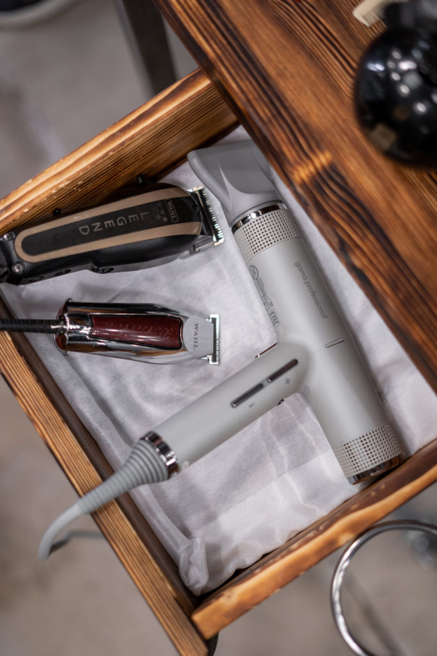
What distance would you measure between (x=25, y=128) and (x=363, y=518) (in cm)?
98

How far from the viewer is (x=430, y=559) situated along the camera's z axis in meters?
0.56

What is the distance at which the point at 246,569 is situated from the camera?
47 centimetres

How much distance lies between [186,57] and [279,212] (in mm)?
695

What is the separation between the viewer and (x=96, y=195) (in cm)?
51

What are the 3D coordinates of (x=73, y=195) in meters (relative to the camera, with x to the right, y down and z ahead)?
(-0.14, -0.13, 0.48)

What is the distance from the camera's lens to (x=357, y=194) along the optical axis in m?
0.34

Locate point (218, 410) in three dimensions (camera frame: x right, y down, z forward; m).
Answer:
(0.00, 0.07, 0.43)

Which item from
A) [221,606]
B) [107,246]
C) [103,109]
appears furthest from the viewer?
[103,109]

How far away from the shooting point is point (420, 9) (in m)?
0.30

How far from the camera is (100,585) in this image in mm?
854

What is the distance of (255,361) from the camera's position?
458mm

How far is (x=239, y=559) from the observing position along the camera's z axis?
0.47 m

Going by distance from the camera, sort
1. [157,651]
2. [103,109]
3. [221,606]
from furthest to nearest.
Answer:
[103,109]
[157,651]
[221,606]

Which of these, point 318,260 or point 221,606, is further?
point 318,260

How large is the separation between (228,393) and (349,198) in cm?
19

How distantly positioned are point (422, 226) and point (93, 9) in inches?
38.4

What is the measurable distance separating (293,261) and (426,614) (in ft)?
1.43

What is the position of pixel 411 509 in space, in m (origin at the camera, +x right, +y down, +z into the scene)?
(0.21, 0.20, 0.54)

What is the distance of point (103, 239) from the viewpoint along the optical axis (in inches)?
18.3

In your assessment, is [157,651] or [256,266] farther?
[157,651]

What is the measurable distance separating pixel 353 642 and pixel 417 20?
1.56 ft
